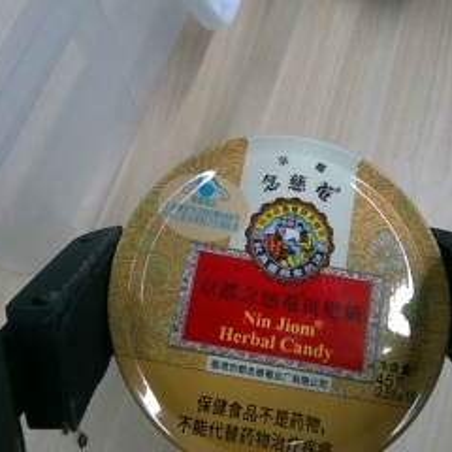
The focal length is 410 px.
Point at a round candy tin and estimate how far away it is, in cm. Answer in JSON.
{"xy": [277, 307], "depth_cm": 7.9}
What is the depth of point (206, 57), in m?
0.23
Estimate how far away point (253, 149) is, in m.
0.09
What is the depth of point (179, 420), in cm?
7.6
